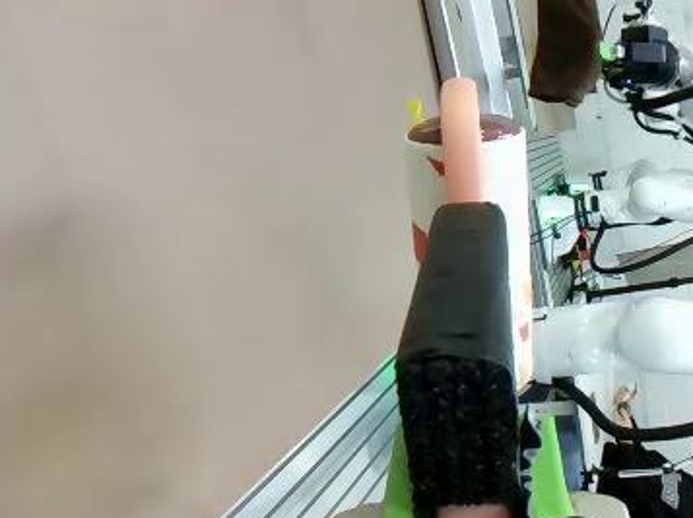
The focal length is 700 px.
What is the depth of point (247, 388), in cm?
38.9
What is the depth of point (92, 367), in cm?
27.6
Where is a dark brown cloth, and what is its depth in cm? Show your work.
Position in the image: (565, 68)
Endpoints: (537, 45), (597, 51)
Size in pixels = √((597 - 537)² + (51 - 45)²) = 60 px
True size ≈ 8.0 cm
Depth = focal length × true size / size in pixels = 700 × 8.0 / 60 = 93.3 cm
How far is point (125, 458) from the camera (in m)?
0.288
